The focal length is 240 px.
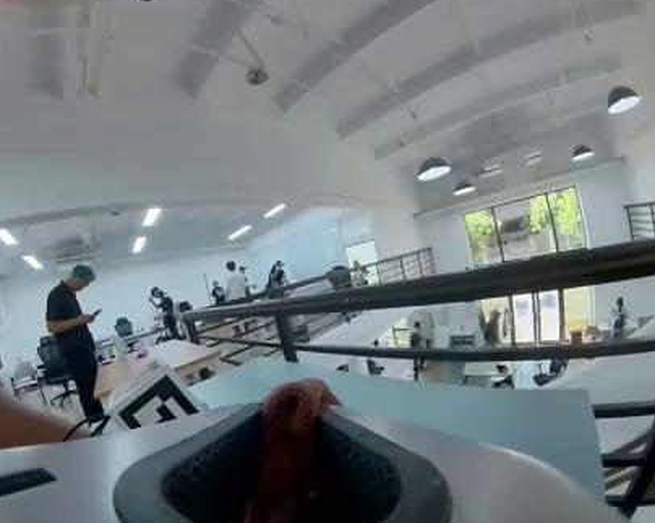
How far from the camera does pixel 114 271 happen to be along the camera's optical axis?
465.0cm

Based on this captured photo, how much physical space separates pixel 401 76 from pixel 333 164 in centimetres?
188.3

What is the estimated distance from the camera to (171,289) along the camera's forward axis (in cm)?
542.1

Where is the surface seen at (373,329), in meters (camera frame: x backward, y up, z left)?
(-3.903, -1.090, -0.766)

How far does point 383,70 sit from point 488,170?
153.05 inches

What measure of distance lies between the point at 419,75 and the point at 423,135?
5.141 feet

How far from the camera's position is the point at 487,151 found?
540.7 cm

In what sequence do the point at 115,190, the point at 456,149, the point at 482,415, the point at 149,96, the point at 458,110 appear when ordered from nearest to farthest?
1. the point at 482,415
2. the point at 115,190
3. the point at 149,96
4. the point at 458,110
5. the point at 456,149

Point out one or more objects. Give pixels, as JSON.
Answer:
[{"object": "cloth", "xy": [281, 522]}]

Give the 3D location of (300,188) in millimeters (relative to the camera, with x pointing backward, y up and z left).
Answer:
(-3784, 1146, 398)

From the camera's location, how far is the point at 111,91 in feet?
5.717

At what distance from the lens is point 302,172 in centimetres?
387.2

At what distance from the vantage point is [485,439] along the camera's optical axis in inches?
13.91

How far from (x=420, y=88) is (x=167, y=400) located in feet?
15.964

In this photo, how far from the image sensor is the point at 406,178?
6915mm

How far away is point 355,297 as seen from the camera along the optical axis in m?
0.839

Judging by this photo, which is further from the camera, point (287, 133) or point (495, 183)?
point (495, 183)

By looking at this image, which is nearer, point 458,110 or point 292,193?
point 292,193
